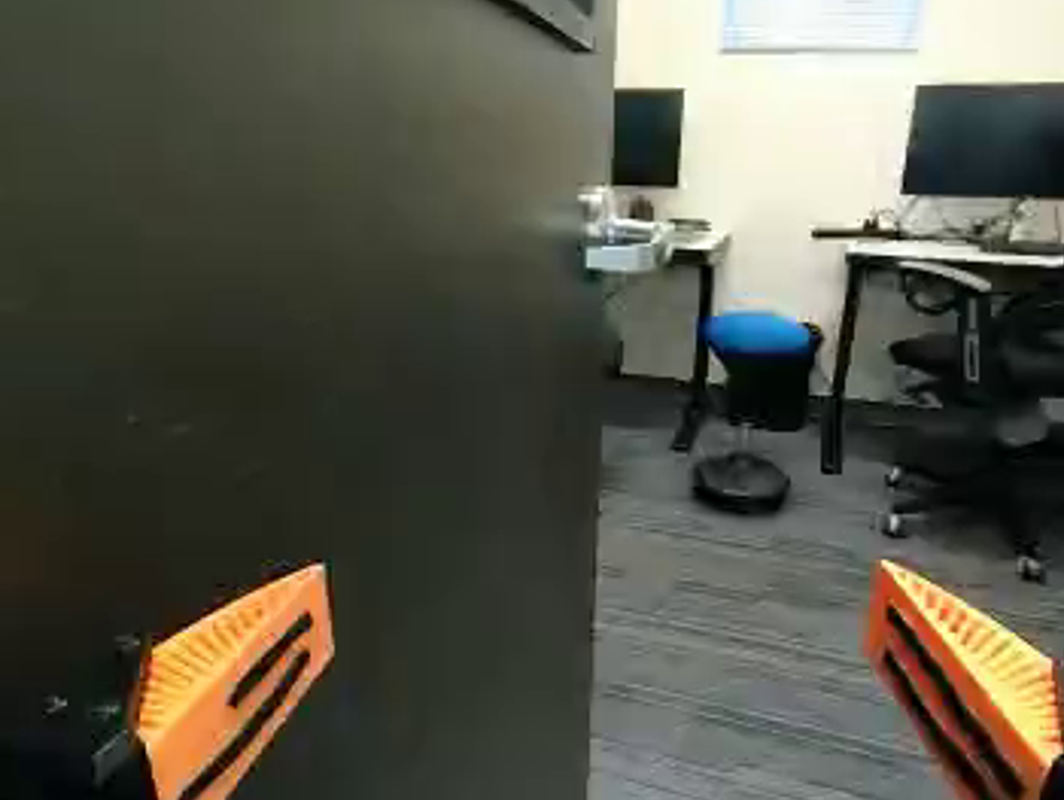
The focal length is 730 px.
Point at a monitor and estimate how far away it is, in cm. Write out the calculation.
Location: (646, 114)
Edges: (645, 187), (649, 90)
Span in pixels = √((649 − 645)² + (187 − 90)²) = 97 px
Actual span ≈ 34.7 cm
Depth = focal length × actual span ÷ span in pixels = 730 × 34.7 ÷ 97 = 261.1 cm
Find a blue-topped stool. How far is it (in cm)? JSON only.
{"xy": [767, 351], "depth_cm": 205.9}
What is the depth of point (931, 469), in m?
2.470
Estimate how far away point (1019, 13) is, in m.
2.439
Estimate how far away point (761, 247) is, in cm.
294.3
